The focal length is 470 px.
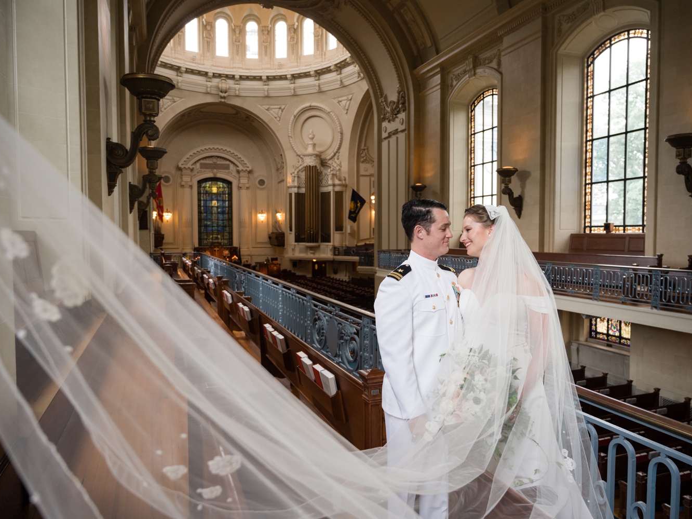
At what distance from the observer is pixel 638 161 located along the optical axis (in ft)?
32.5

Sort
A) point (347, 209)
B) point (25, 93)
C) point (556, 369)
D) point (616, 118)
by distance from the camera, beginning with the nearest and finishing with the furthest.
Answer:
point (556, 369) < point (25, 93) < point (616, 118) < point (347, 209)

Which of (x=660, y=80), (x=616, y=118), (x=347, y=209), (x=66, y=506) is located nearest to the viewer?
(x=66, y=506)

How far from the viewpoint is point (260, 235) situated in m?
28.1

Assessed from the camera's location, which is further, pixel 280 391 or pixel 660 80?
pixel 660 80

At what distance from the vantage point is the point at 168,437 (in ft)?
4.26

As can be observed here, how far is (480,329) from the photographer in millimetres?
2278

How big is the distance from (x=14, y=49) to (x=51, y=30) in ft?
2.59

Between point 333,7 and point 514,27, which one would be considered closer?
point 514,27

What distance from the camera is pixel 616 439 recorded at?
2.34 meters

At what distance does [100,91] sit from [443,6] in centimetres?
1293

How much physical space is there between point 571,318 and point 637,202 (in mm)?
2885

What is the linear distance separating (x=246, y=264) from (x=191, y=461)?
85.6ft

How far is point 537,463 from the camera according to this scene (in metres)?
2.15

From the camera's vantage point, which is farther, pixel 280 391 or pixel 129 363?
pixel 280 391

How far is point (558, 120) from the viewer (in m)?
11.0

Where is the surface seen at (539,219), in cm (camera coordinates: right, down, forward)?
(468, -96, 1121)

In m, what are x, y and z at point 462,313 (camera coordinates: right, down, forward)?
(0.61, 0.28, 2.44)

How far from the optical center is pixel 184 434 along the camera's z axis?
4.26ft

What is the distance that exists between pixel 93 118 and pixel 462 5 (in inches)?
498

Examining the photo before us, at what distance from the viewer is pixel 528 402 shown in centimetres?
219

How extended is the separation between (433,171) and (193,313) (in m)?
12.7

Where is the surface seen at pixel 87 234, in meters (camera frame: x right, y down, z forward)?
(-0.99, -0.09, 1.82)
